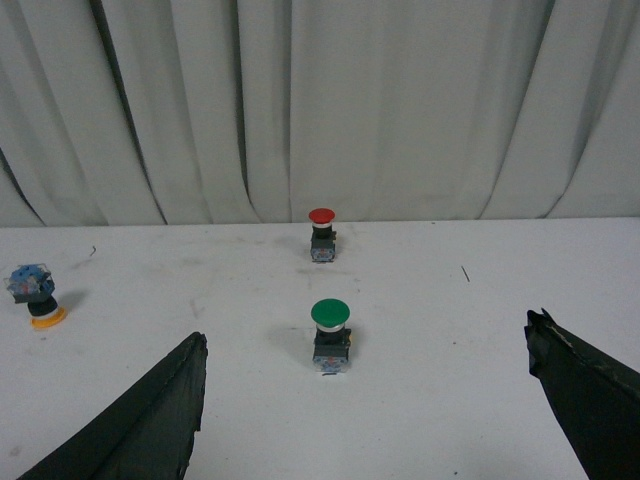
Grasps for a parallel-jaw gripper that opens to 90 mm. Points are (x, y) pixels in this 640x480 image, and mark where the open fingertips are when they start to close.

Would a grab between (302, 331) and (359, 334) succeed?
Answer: Yes

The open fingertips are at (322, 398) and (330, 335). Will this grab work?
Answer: No

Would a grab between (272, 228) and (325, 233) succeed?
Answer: No

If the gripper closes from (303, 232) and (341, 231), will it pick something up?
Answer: Yes

